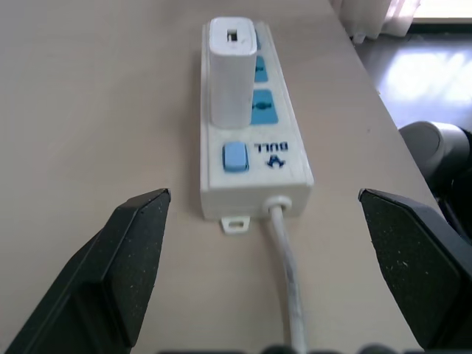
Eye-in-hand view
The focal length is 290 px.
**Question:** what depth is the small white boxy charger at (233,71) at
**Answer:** 0.136 m

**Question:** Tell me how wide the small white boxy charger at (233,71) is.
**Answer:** 0.024 m

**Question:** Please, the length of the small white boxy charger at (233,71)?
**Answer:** 0.057 m

